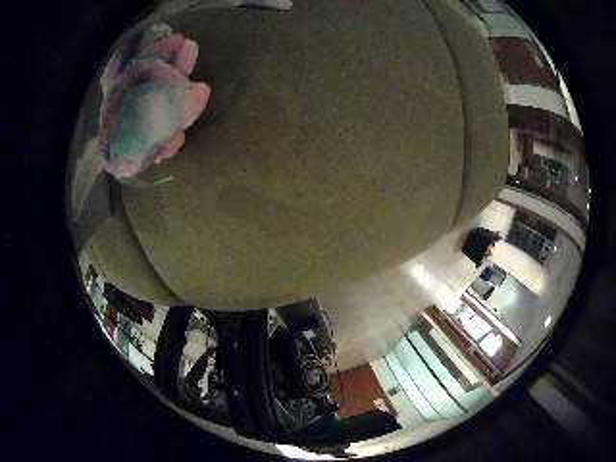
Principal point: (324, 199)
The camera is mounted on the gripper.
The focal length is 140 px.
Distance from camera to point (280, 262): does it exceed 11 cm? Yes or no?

yes

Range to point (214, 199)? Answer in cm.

About 11 cm from the camera.

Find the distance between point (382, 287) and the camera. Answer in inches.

The camera is 40 in from point (382, 287).

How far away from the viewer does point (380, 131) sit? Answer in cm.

It's about 13 cm away.

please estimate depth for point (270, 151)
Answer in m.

0.11 m.

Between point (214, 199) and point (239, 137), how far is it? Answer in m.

Looks like 0.06 m.

